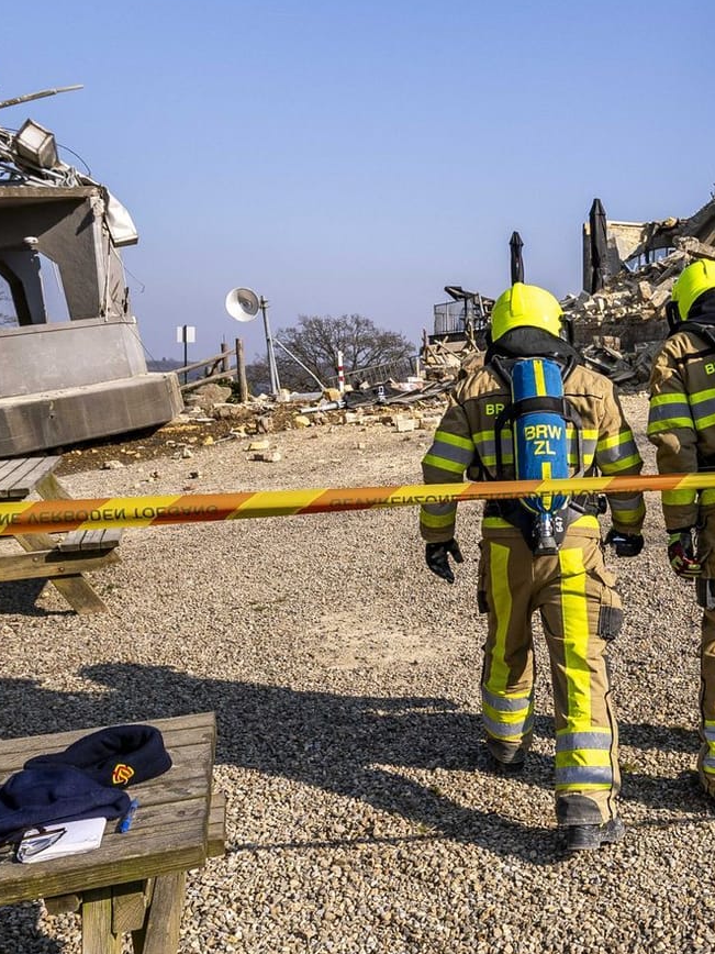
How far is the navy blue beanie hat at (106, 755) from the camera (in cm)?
219.9
